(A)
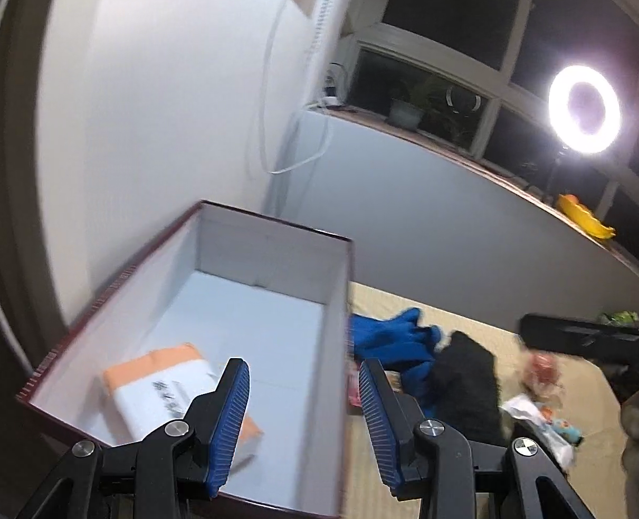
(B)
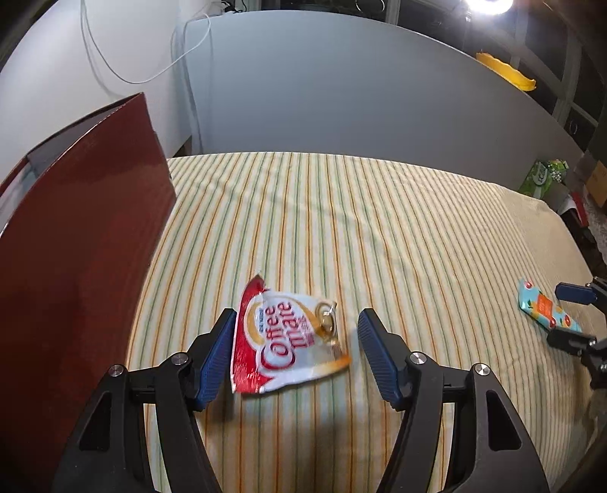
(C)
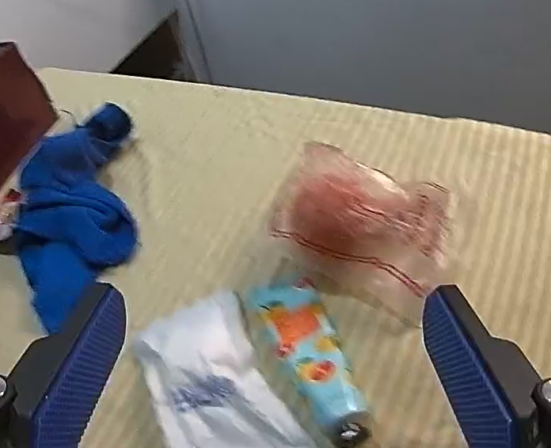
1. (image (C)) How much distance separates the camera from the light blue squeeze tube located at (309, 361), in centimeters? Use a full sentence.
From where the picture was taken, the light blue squeeze tube located at (309, 361) is about 24.4 cm away.
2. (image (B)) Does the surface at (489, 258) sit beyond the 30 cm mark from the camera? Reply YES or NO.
NO.
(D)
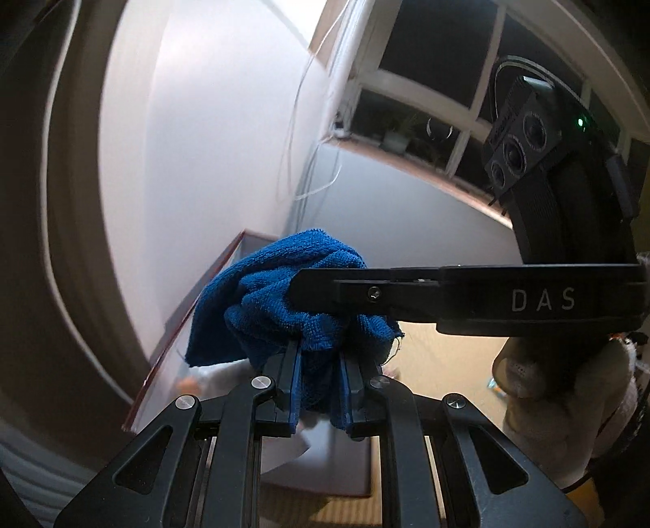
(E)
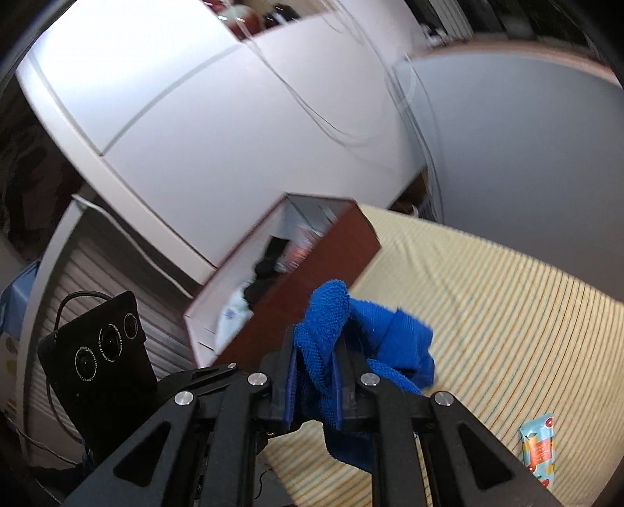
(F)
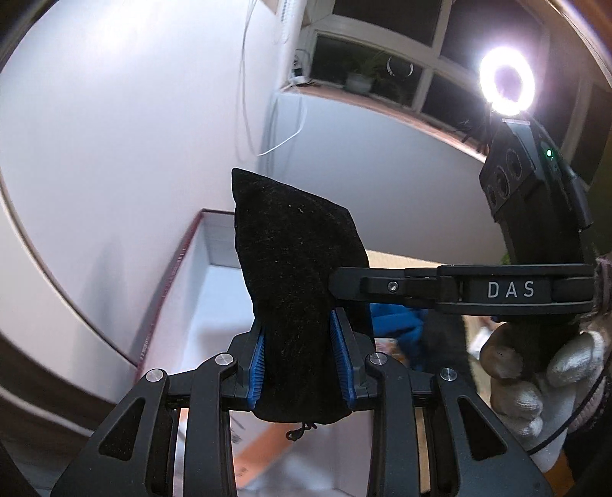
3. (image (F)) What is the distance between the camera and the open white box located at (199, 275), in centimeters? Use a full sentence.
The range from the camera to the open white box located at (199, 275) is 29.1 cm.
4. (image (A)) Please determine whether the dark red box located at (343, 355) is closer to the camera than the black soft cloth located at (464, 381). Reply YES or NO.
YES.
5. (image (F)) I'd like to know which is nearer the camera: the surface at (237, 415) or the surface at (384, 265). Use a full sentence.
When the surface at (237, 415) and the surface at (384, 265) are compared by distance to the camera, the closer is the surface at (237, 415).
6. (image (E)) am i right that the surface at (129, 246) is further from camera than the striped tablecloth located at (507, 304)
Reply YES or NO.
YES.
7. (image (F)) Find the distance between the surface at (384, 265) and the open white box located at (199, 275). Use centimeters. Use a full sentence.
distance from the surface at (384, 265) to the open white box located at (199, 275) is roughly 30.2 cm
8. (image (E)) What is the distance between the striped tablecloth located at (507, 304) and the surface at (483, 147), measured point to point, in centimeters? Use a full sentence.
Taking depth into account, the striped tablecloth located at (507, 304) and the surface at (483, 147) are 45.6 cm apart.
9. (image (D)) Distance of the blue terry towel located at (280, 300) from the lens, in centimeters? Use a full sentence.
The camera sees the blue terry towel located at (280, 300) at a depth of 10.6 cm.
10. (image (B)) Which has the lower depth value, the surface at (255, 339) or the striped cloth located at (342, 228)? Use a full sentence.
Between the surface at (255, 339) and the striped cloth located at (342, 228), the one that comes first in depth is the surface at (255, 339).
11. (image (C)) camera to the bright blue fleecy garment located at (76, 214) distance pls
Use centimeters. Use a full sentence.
The z-distance from the camera to the bright blue fleecy garment located at (76, 214) is 33.2 cm.
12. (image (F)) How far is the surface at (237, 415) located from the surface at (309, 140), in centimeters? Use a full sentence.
The straight-line distance between the surface at (237, 415) and the surface at (309, 140) is 64.1 cm.
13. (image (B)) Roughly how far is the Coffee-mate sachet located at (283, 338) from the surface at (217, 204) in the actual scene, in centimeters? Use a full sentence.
The vector from the Coffee-mate sachet located at (283, 338) to the surface at (217, 204) has a length of 12.5 cm.
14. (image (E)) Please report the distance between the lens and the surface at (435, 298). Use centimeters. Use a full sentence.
In camera coordinates, the surface at (435, 298) has a depth of 26.3 cm.
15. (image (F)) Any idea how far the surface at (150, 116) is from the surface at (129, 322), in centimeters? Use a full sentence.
The surface at (150, 116) and the surface at (129, 322) sit about 15.7 cm from each other.
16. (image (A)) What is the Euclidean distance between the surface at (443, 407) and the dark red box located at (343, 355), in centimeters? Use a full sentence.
The Euclidean distance from the surface at (443, 407) to the dark red box located at (343, 355) measures 15.7 cm.
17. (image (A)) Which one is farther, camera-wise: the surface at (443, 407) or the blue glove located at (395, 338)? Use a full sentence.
For the surface at (443, 407) versus the blue glove located at (395, 338), the deeper object is the blue glove located at (395, 338).
